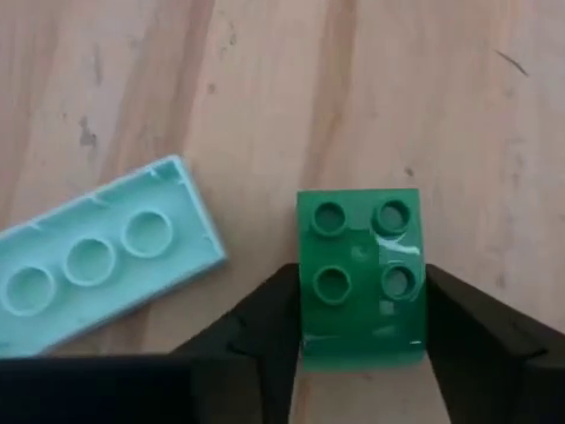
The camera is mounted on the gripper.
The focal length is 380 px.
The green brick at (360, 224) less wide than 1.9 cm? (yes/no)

no

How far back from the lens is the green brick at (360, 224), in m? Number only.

0.095

